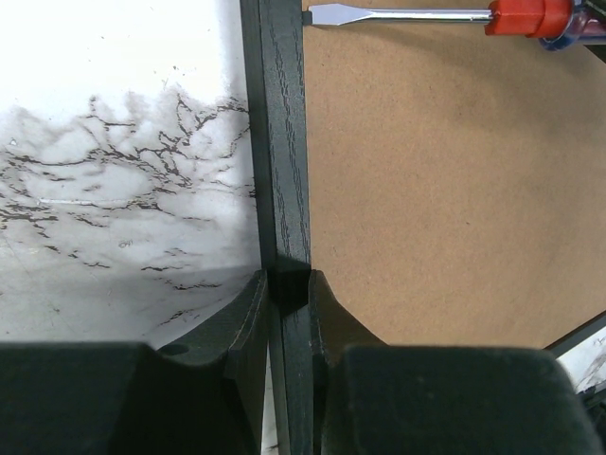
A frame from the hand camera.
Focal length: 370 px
Calculate the distance from the surface at (435, 286) to the surface at (463, 97). Answer in a sentence. It's about 98mm.
Report the depth value at the surface at (187, 186). Tell me briefly. Roughly 128mm from the viewpoint.
Quick one: depth of the surface at (57, 140)? Tell me briefly. Roughly 106mm from the viewpoint.
How far into the scene is the surface at (435, 286), counting from the camera? Tell me briefly. About 203mm.
How far away does the surface at (463, 97) sit from the point where this was shot? Tell me briefly. 174mm from the camera.
